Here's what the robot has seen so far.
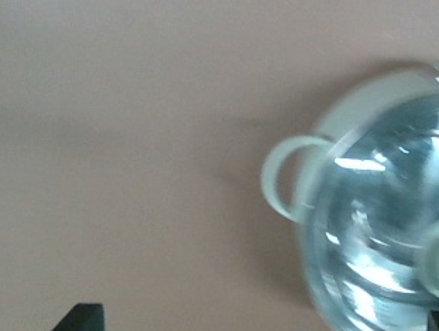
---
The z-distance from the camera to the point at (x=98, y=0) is 20.9 in.
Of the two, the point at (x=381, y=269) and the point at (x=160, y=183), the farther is the point at (x=160, y=183).
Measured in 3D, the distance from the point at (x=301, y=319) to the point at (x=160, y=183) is 8.2 in.
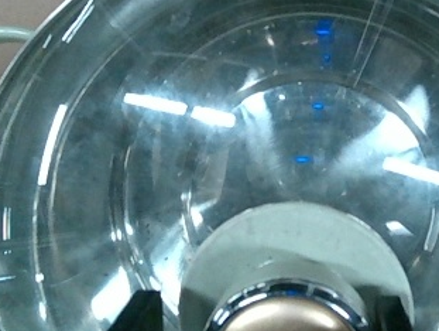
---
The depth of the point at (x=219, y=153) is 11.0 in.
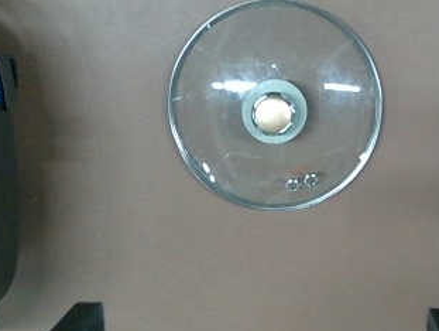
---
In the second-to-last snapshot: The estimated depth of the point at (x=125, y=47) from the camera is 8.2 in.
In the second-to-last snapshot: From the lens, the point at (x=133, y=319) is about 5.7 in away.
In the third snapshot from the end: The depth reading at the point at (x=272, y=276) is 23.0 in.
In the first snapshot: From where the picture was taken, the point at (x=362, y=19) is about 19.8 in away.
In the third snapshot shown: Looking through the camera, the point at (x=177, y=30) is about 24.2 in away.
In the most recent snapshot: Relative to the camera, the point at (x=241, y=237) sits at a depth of 25.8 in.
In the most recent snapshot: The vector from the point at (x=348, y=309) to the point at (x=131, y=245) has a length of 10.6 in.
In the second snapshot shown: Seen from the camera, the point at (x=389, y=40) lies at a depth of 9.0 in.
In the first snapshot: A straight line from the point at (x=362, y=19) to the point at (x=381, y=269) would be 9.3 in long.
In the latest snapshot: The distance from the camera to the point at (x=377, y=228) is 24.8 in.
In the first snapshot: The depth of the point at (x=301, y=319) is 23.3 in.
